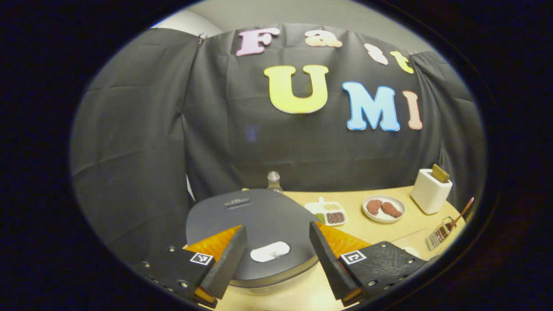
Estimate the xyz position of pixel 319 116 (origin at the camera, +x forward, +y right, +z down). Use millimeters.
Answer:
(683, 225, -233)

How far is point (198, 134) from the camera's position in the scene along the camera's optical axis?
0.72 meters

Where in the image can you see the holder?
(439, 234)

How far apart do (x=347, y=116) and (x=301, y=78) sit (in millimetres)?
348

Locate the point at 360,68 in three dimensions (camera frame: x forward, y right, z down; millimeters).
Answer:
(562, 496, -595)

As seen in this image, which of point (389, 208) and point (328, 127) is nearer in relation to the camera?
point (389, 208)

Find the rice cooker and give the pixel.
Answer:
(259,216)

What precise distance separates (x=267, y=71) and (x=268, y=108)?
269 mm

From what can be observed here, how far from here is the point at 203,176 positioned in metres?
0.75

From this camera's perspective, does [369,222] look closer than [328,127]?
Yes

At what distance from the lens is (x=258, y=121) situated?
2.332 ft

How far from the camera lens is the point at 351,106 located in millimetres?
647

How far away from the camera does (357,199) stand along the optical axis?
1.956 ft

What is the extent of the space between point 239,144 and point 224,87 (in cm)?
40.1

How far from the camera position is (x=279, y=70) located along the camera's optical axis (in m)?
0.65

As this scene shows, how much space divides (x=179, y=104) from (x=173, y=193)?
0.59 meters

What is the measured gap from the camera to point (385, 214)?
40.9 centimetres

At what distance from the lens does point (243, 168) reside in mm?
772

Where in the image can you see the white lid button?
[270, 251]

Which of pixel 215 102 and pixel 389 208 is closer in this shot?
pixel 389 208
